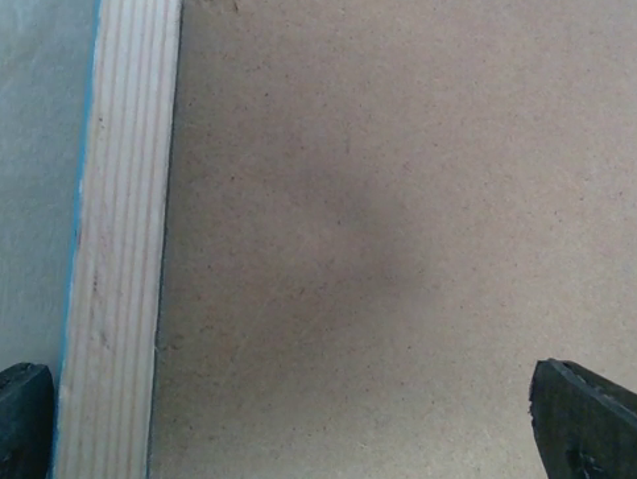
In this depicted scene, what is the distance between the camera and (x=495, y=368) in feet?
0.478

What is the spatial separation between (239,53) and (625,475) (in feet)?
0.349

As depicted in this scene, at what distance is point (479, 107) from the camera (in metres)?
0.150

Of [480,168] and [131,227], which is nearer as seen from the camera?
[131,227]

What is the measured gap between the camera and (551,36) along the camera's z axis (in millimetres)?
167

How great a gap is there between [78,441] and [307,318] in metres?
0.055

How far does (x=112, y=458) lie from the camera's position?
0.086m

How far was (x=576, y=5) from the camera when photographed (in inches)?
6.85

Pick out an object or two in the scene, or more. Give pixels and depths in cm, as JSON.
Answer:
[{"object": "backing", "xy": [430, 223], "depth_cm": 13.9}]

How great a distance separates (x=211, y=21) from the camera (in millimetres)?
115

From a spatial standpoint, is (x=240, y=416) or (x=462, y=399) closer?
(x=240, y=416)

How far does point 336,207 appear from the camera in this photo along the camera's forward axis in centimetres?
12.7

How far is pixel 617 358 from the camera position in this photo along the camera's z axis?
165mm

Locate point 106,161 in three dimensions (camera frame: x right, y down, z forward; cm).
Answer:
(-3.7, -1.4, 8.7)

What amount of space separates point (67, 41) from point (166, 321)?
0.061 meters

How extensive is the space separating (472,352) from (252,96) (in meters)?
0.089

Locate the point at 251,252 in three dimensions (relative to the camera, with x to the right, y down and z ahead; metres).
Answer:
(-0.015, 0.003, 0.116)
